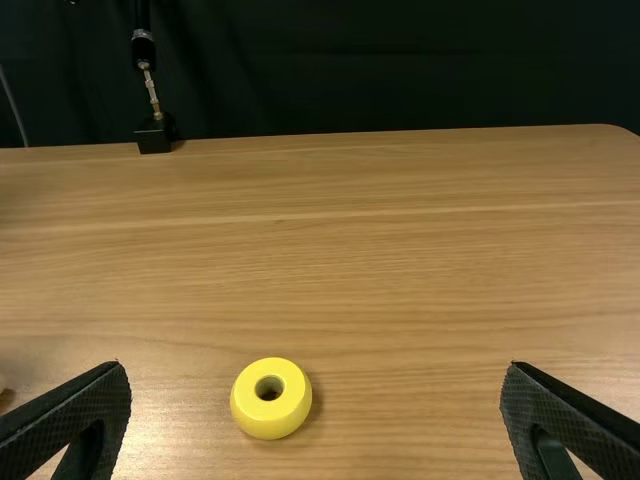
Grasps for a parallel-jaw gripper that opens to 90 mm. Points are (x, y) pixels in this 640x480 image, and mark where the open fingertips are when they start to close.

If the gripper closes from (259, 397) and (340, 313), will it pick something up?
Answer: No

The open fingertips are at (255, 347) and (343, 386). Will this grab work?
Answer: No

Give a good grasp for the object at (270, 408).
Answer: [[216, 418], [328, 391]]

